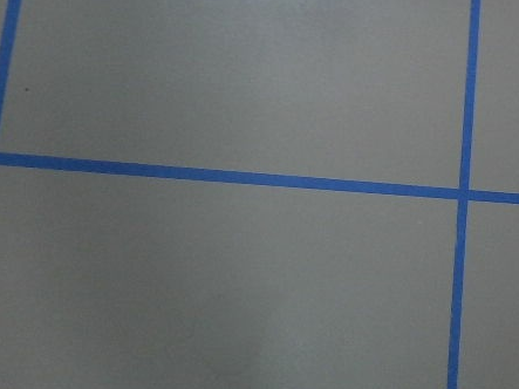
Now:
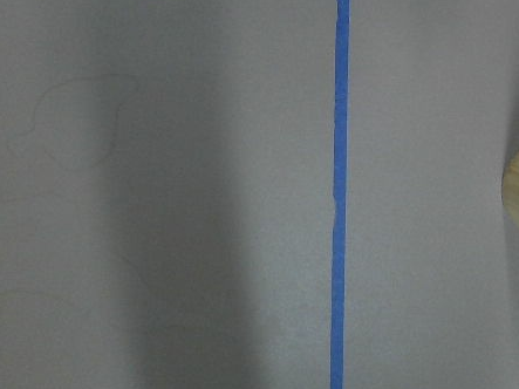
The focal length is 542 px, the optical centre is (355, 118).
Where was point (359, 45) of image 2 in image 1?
[472, 265]
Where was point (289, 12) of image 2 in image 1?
[419, 236]
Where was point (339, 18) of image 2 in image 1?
[458, 242]
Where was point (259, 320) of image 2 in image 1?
out of view
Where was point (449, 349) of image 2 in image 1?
out of view
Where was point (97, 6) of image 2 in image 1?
[262, 226]
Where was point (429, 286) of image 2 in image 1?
out of view
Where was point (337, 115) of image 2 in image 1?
[453, 326]
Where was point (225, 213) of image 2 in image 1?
out of view
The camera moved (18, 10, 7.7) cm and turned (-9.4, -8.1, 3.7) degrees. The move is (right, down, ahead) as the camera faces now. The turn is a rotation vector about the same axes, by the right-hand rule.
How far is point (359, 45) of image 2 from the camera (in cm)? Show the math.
Same point in image 1: (472, 265)
Lens distortion: small
Corrected for the turn = (472, 265) rotated by (9.4, 8.1, -3.7) degrees = (557, 167)
Parallax in x = 557 - 359 = 198 px
Pixels from centre = 557 - 355 = 202 px
Depth = (focal length × move right - pixels from centre × move ahead) / parallax = (542 × 18 - 202 × 7.7) / 198 = (9756 - 1555.4) / 198 = 8200.6 / 198 = 41.4 cm
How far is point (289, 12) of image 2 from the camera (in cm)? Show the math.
Same point in image 1: (419, 236)
Lens distortion: small
Corrected for the turn = (419, 236) rotated by (9.4, 8.1, -3.7) degrees = (501, 140)
Parallax in x = 501 - 289 = 212 px
Pixels from centre = 501 - 355 = 146 px
Depth = (focal length × move right - pixels from centre × move ahead) / parallax = (542 × 18 - 146 × 7.7) / 212 = (9756 - 1124.2) / 212 = 8631.8 / 212 = 40.7 cm
